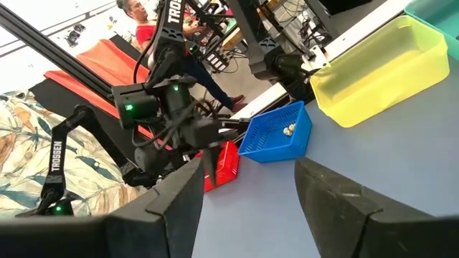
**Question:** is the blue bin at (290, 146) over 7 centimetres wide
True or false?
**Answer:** True

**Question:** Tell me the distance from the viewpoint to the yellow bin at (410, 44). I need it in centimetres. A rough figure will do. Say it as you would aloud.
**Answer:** Forty centimetres

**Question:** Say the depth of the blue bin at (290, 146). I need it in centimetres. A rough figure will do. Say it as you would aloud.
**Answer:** Forty-three centimetres

